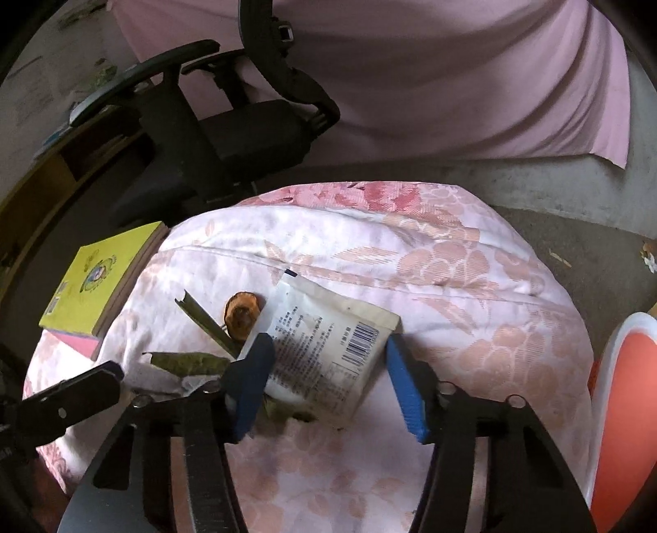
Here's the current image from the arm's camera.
Question: Guess how far the pink curtain at column 452, row 82 is from the lens. In cm, please. Just the number.
Answer: 52.3

Question: The black office chair at column 246, row 135: less than 20 cm from camera? Write 1 for yes and 0 for no.
Answer: 0

Question: depth of the white printed packet
In cm, please. Just the number.
Answer: 11.4

Question: What's the z-distance of the surface at column 341, row 306 from the camera? In cm, please. Just the number.
Answer: 12.3

